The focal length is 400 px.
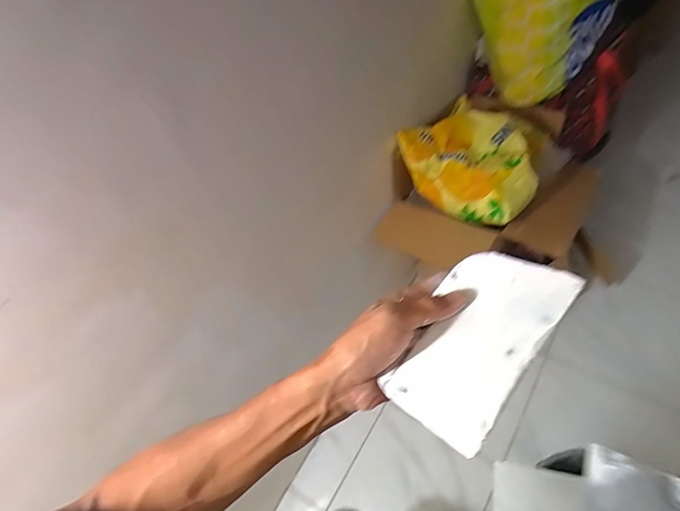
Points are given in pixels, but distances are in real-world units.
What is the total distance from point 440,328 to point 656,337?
1.341m

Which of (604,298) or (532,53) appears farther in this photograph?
(604,298)

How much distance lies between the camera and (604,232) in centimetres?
138.1

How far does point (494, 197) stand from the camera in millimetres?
1012

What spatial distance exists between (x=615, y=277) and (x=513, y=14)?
2.955 ft

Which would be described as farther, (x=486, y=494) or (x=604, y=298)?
(x=604, y=298)

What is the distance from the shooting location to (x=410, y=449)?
4.122ft

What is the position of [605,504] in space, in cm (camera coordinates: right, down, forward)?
(18.5, 17.3, 27.5)

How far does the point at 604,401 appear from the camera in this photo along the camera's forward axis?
1.188 meters

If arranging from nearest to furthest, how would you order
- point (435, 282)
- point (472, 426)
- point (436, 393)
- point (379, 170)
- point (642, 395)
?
point (472, 426)
point (436, 393)
point (435, 282)
point (379, 170)
point (642, 395)

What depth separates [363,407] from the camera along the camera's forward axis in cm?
30.5

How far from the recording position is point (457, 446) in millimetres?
243

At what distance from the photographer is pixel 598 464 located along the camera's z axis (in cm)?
28.9

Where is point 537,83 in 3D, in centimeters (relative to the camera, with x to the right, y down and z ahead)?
(60.1, -52.3, 120.1)

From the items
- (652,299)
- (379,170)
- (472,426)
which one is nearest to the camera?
(472,426)

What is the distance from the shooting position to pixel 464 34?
5.173 feet

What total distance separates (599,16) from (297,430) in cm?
135.4

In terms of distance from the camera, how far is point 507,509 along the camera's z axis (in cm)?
87.2

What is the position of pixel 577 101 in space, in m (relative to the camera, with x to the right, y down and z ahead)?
(0.747, -0.484, 1.240)

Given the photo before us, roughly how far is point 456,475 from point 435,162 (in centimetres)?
91.6

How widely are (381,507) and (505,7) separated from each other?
4.926 feet

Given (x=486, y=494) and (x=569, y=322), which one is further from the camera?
(x=569, y=322)

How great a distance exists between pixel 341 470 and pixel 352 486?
66mm
